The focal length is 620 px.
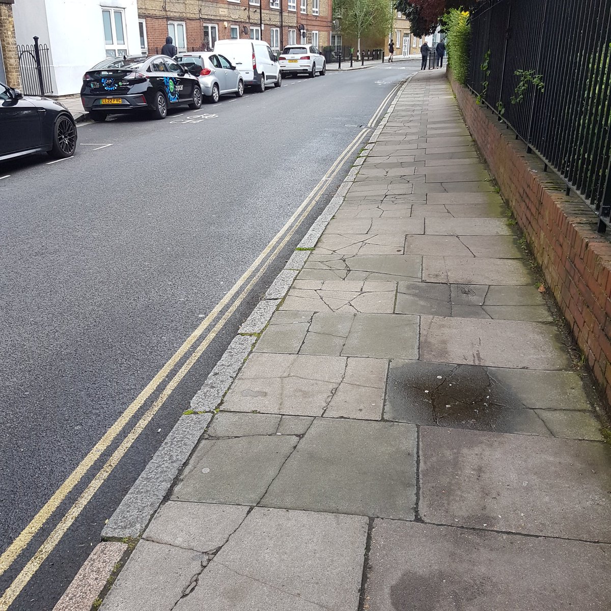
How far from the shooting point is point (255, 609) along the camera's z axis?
2221 millimetres

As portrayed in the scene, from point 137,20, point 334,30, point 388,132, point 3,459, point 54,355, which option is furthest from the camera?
point 334,30

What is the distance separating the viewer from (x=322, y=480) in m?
2.88

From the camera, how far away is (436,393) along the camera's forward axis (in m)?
3.61

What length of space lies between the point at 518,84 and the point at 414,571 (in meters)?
6.39

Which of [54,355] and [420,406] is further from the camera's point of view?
[54,355]

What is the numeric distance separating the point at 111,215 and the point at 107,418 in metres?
4.74

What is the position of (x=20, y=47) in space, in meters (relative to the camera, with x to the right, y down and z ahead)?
(-10.15, -9.19, 22.23)

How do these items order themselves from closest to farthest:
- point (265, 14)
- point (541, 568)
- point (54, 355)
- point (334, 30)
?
point (541, 568) → point (54, 355) → point (265, 14) → point (334, 30)

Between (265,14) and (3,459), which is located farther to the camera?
(265,14)

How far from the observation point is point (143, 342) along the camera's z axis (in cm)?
443

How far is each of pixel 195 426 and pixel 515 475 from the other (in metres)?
1.64

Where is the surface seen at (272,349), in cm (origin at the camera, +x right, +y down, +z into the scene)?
(-22, 30, 421)

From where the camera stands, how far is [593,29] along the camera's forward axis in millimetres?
4590

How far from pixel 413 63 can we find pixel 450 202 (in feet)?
168

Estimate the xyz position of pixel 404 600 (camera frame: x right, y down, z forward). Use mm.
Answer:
(356, 1058, 2242)

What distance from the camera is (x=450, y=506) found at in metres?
2.71

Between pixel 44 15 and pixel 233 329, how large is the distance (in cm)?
2153

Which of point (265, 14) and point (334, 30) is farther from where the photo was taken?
point (334, 30)

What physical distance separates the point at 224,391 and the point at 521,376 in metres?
1.79

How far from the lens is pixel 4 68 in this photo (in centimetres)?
1997

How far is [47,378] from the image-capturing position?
13.0 feet

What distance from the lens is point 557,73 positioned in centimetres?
559
